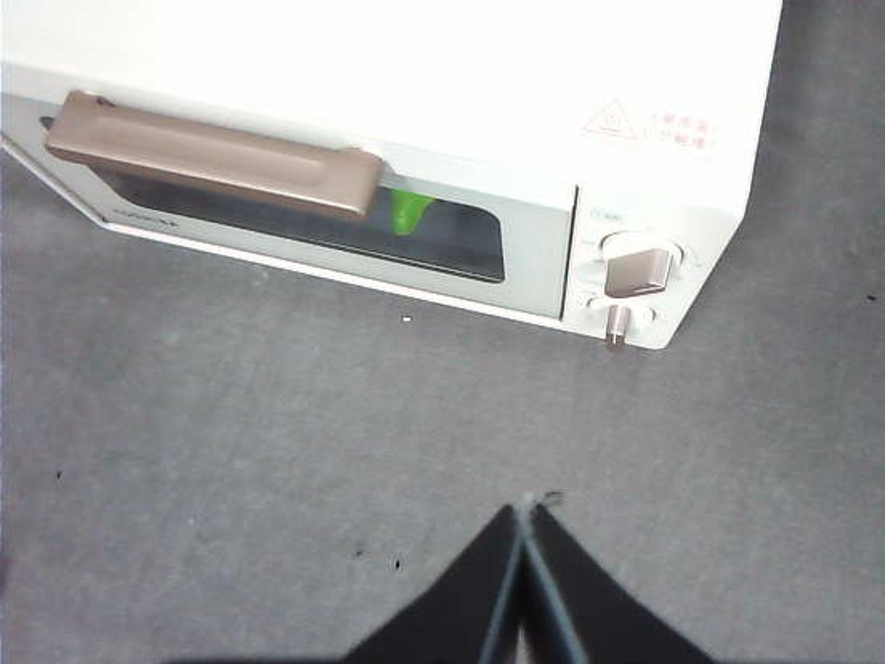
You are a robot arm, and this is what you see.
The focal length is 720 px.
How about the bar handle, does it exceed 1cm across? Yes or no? Yes.
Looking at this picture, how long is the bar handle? Approximately 13.7cm.
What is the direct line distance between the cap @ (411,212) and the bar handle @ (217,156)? Approximately 9.5cm.
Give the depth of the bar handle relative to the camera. Approximately 28.6cm.
